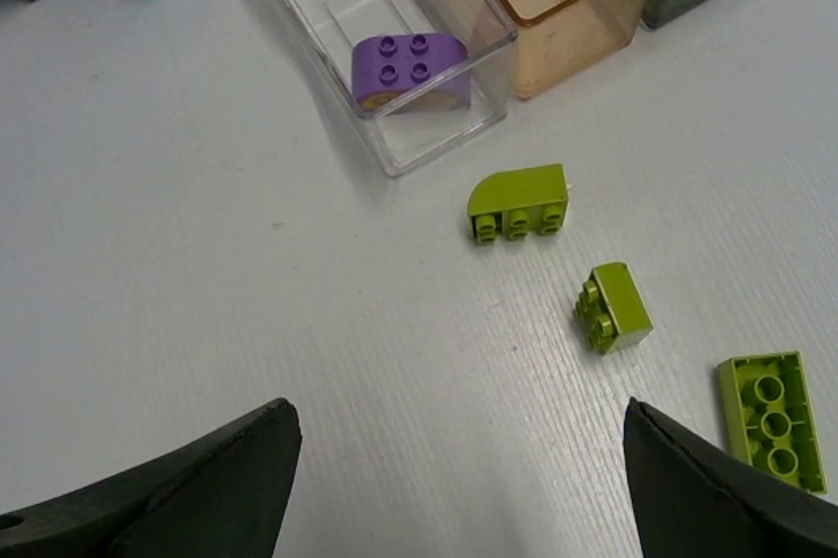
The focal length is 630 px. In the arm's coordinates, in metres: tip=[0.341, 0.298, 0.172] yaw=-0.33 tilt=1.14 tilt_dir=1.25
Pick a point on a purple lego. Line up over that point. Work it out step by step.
Purple lego: pixel (392, 66)
Spot straight below the gripper: (477, 461)
Offset right in the image ≈ -0.044 m
Offset up in the image ≈ 0.193 m
Image right, in the arm's axes = (cos(yaw), sin(yaw)) = (cos(-0.33), sin(-0.33)) = (0.946, -0.324)
Image up, in the arm's axes = (-sin(yaw), cos(yaw)) = (0.324, 0.946)
Move = offset right * image right + offset up * image up = -0.044 * (0.946, -0.324) + 0.193 * (0.324, 0.946) = (0.021, 0.197) m
New position = tip + move = (0.341, 0.298) + (0.021, 0.197) = (0.362, 0.495) m
Distance to move = sqrt(0.021^2 + 0.197^2) = 0.198 m
Lined up to begin with (within 0.02 m)? 0.198 >= 0.02, so no
